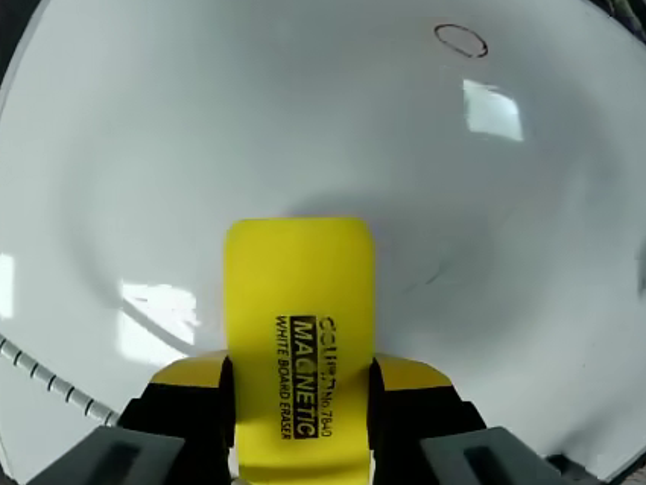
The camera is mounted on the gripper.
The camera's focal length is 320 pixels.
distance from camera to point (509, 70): 18 cm.
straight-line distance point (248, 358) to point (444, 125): 16 cm.
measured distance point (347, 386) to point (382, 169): 11 cm.
